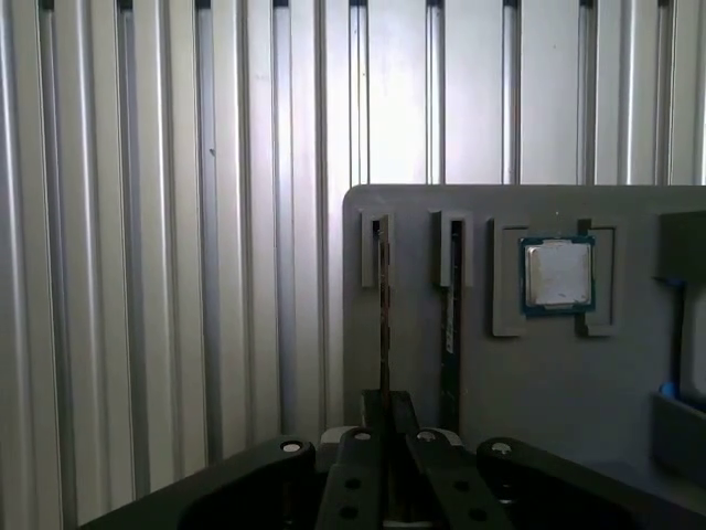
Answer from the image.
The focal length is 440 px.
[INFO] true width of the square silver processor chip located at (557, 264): 3.2 centimetres
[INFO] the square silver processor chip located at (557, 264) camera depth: 20.8 centimetres
